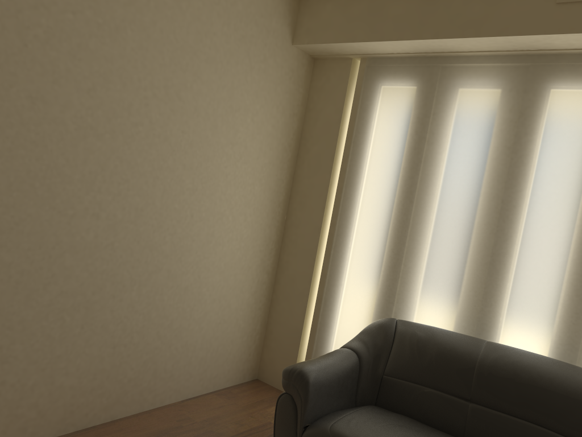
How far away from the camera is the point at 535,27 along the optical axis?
2717mm

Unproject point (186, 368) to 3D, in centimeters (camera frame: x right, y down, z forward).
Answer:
(-71, 102, 344)

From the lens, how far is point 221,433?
310cm

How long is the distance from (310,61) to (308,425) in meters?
2.64

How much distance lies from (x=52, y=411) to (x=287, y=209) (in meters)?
2.13

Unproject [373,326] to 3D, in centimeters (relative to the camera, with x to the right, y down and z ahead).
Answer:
(52, 68, 318)

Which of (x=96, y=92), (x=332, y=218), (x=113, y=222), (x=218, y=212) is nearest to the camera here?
(x=96, y=92)

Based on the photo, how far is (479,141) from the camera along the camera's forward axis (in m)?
3.13

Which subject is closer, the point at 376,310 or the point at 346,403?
the point at 346,403

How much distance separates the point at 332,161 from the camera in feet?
12.4

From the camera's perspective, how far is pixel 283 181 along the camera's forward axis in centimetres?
391

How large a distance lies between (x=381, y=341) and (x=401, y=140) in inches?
53.3

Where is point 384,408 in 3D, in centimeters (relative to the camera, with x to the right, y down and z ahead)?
(54, 110, 292)

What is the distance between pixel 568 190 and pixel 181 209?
7.43ft

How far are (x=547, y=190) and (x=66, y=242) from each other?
2657 millimetres

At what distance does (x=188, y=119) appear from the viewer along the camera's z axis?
3083 millimetres

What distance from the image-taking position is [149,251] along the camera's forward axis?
9.91ft

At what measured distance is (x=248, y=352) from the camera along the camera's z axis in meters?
3.94

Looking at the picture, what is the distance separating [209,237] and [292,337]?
1101mm

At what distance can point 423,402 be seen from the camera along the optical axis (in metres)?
2.77

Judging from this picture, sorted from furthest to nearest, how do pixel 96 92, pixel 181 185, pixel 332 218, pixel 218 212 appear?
pixel 332 218
pixel 218 212
pixel 181 185
pixel 96 92

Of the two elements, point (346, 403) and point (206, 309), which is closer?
point (346, 403)

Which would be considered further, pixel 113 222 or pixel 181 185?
pixel 181 185
